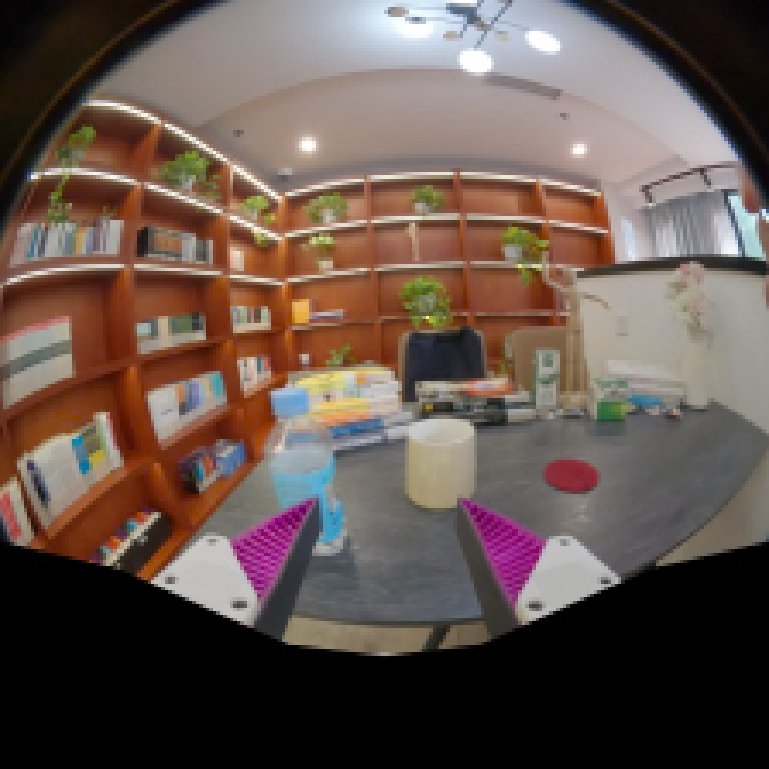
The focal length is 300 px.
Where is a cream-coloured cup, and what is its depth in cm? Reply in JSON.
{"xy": [437, 451], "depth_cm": 31.0}
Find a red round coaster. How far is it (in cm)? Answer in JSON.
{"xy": [564, 475], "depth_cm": 34.5}
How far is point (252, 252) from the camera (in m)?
2.338
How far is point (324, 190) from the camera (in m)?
2.348
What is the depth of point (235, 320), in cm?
204.3
